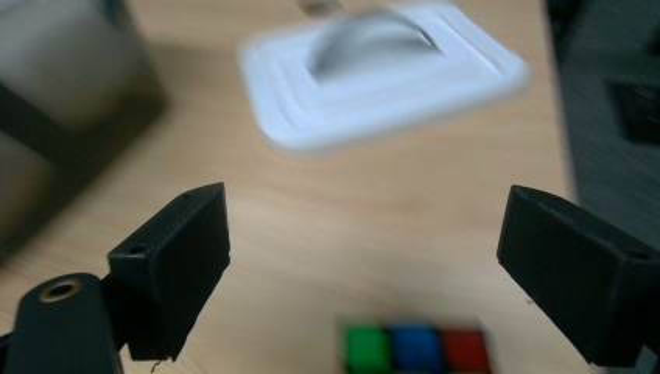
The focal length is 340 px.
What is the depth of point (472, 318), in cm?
18.3
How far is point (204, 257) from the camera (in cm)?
8.0
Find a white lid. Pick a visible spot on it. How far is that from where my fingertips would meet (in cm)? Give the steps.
Where the fingertips would meet: at (356, 206), depth ≈ 11.2 cm
White lid: at (382, 70), depth ≈ 32.2 cm
Ahead = object depth − fingertip depth = 32.2 − 11.2 = 21.0 cm
Right of the fingertips ≈ 4.1 cm
Down from the fingertips ≈ -11.7 cm
Total distance = √(ahead² + right² + down²) = √(21.0² + 4.1² + (-11.7)²) = 24.4 cm
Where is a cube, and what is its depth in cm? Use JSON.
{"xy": [417, 346], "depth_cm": 12.6}
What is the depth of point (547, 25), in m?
0.350
